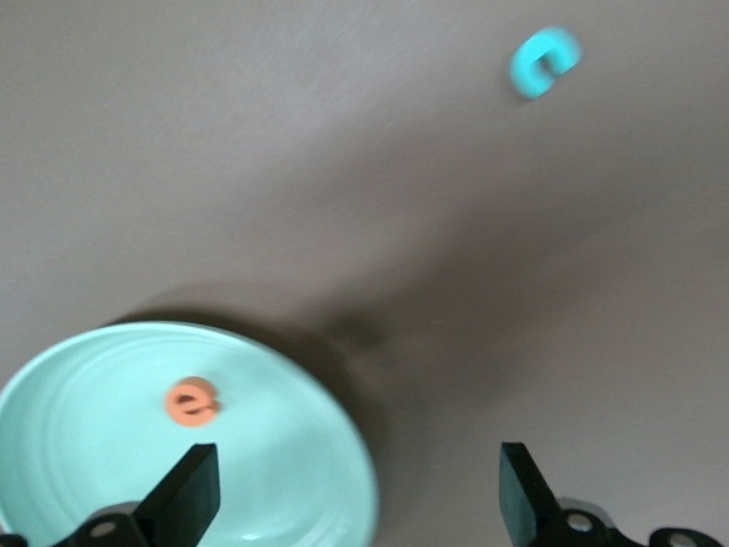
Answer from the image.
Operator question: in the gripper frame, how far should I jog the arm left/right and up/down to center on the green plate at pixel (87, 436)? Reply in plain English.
To center the green plate at pixel (87, 436) on the tool axis, the gripper moves 6.1 inches left and 1.4 inches down.
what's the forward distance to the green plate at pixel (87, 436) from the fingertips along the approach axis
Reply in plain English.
In the pointing direction, the distance still to close between the jaws and the green plate at pixel (87, 436) is 3.5 inches.
